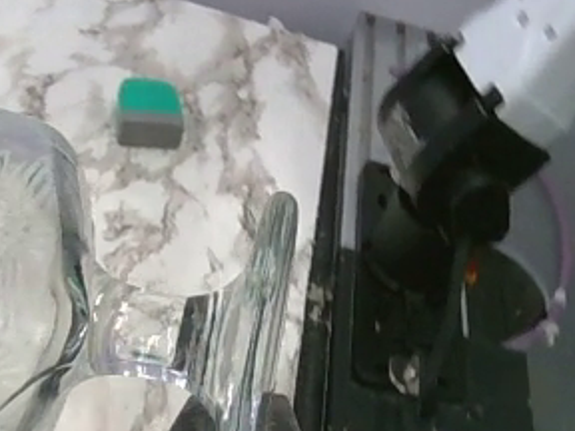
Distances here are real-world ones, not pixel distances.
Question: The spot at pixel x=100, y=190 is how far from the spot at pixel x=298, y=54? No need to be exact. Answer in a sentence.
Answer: They're about 25cm apart.

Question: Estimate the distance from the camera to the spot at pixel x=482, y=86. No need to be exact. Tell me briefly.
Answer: About 40cm.

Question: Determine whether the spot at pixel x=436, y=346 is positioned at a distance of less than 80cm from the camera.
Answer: Yep.

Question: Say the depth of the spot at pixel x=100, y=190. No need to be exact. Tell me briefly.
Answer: About 50cm.

